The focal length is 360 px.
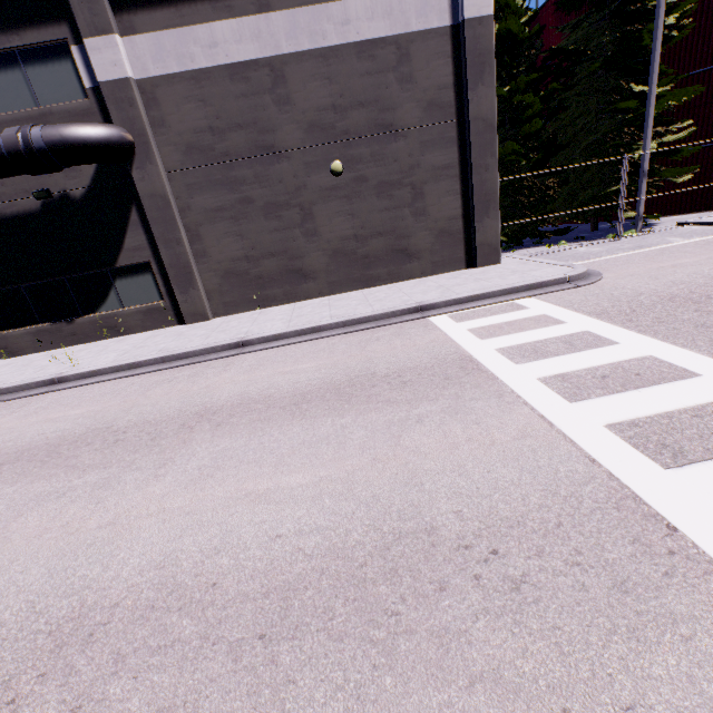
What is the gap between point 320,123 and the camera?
11523 millimetres

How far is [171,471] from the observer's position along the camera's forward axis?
16.2ft

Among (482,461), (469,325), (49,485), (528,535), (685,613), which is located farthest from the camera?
(469,325)

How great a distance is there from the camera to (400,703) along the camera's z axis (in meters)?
2.18

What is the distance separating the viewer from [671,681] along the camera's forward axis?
2.06 meters

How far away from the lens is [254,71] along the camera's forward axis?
35.8 feet

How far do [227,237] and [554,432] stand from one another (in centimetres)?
1178

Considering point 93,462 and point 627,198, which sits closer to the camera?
point 93,462

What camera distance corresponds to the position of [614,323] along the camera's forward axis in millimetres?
7004

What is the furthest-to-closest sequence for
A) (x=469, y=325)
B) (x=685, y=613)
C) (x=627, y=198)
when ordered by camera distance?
1. (x=627, y=198)
2. (x=469, y=325)
3. (x=685, y=613)

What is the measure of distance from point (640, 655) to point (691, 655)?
281mm

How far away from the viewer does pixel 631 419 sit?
4.26m

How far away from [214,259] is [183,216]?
1626mm

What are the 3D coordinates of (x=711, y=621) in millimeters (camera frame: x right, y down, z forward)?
(2282, 1702, 2293)

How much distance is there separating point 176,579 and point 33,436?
5819mm

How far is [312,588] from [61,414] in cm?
760

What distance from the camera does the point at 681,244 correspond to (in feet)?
40.5

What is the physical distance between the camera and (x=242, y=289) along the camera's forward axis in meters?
13.1

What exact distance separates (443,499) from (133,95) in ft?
45.3

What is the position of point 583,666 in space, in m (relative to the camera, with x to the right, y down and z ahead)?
(1.39, 1.91, 2.19)

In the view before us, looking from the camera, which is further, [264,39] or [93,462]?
[264,39]

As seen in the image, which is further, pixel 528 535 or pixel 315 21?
pixel 315 21

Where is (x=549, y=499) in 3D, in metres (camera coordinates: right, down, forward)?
(1.84, 1.36, 3.39)
